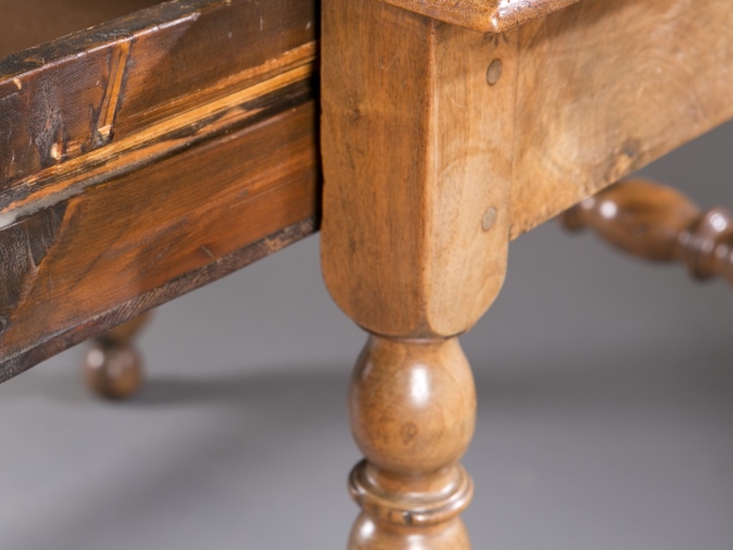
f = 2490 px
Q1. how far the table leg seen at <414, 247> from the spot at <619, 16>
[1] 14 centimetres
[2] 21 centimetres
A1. 1

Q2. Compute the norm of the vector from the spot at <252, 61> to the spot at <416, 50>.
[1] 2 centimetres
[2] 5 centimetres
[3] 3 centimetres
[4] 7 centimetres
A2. 4

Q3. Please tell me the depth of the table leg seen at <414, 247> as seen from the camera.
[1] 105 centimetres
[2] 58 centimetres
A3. 1

